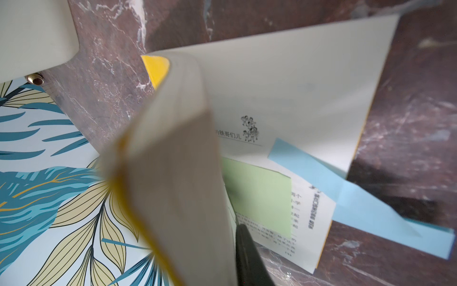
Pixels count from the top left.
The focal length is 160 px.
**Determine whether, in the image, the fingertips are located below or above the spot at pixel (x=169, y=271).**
above

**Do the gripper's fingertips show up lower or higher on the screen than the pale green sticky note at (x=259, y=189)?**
lower

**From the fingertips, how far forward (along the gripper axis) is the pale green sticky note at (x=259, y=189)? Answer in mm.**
49

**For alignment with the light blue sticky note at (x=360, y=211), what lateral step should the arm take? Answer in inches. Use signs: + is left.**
-3.2

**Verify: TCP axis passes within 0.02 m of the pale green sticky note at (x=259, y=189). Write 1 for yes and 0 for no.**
0

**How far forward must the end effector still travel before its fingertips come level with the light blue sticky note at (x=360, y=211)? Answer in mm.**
7

